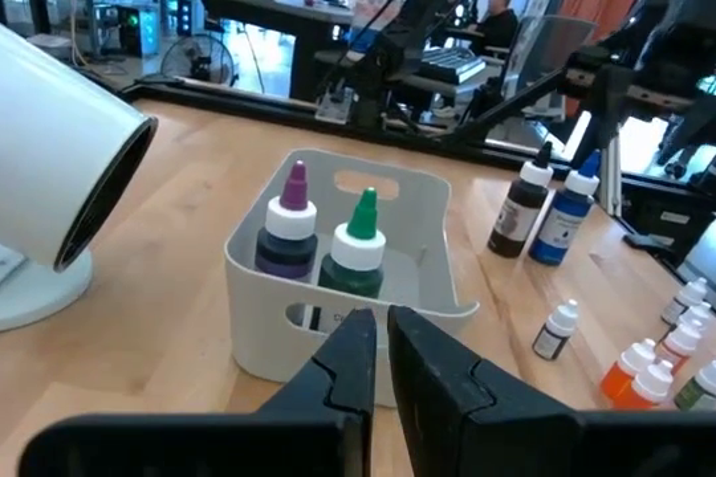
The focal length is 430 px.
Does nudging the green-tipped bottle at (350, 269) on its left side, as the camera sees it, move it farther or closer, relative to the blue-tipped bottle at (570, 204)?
closer
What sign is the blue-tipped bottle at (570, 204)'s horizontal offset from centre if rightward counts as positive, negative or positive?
positive
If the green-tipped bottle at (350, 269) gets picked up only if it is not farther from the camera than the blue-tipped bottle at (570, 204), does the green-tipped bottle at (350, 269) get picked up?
yes
